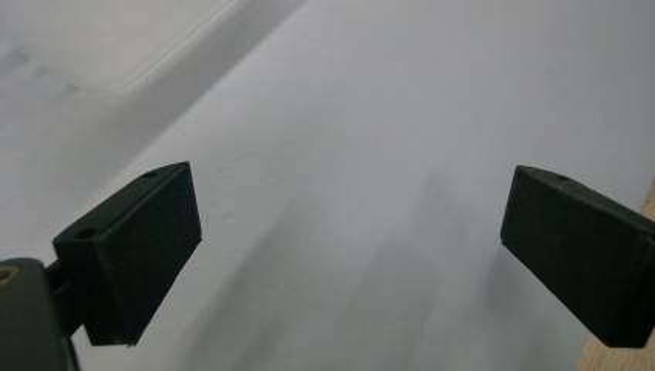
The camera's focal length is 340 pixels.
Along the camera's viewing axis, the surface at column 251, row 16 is 18.7 centimeters out.
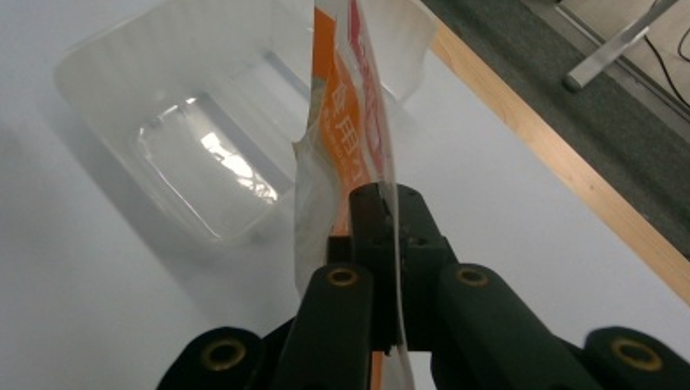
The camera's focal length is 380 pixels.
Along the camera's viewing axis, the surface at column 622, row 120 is 133.0 centimeters out.
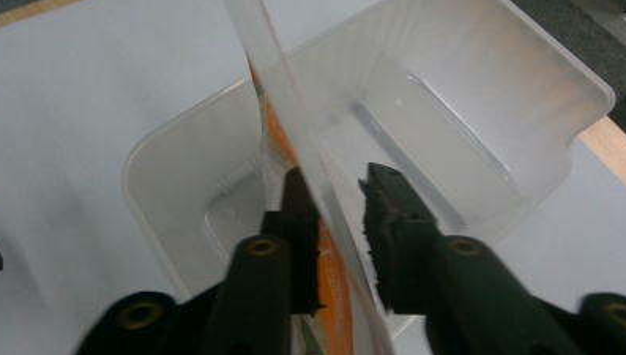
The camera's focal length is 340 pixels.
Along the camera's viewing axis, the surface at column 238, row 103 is 17.6 centimeters out.
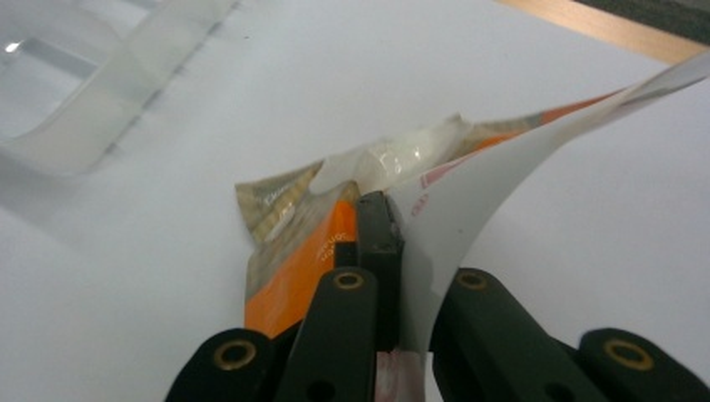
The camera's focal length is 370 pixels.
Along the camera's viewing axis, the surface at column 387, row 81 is 26.2 centimeters out.
